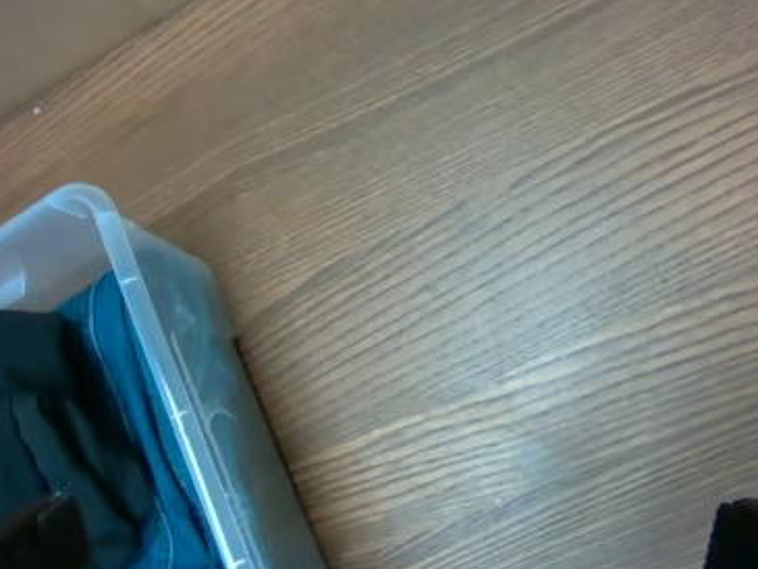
Prompt: Is the black garment at (17, 435) on the gripper's right or left side?
Response: Left.

Prompt: How far does the arm still need to advance before the fingertips are even with the black garment at (17, 435), in centimeters?
Response: 25.3 cm.

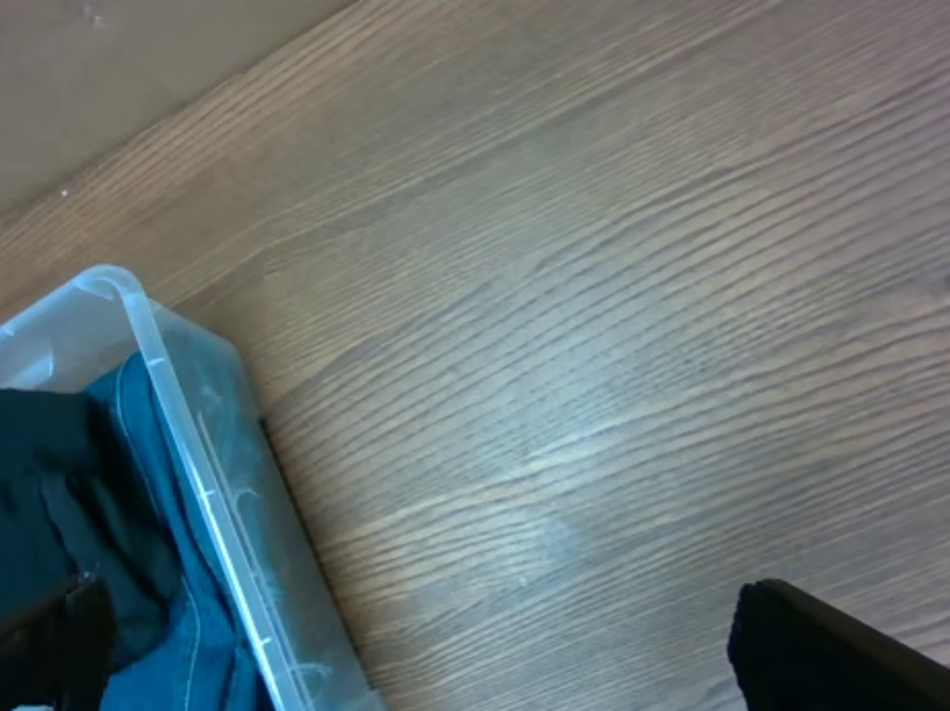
Prompt: Is the black garment at (46, 514) on the gripper's right or left side?
Response: Left.

Prompt: How far does the arm still need to advance before the fingertips are even with the denim at (188, 693), in centimeters?
Response: 21.5 cm.

